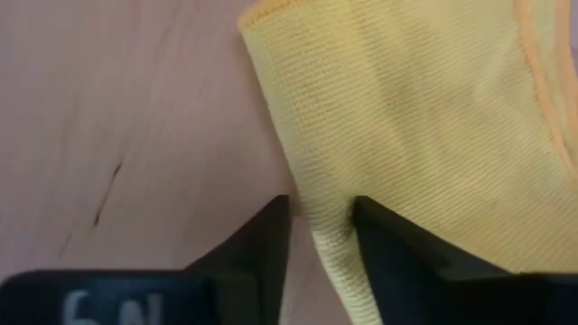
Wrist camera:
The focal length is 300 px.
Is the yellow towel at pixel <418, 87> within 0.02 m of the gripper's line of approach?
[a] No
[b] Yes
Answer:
a
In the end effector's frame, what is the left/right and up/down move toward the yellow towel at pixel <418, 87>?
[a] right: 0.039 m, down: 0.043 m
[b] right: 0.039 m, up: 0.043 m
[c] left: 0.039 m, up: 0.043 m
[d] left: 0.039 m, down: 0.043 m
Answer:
b
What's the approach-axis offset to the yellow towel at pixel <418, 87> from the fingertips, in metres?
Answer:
0.019 m.
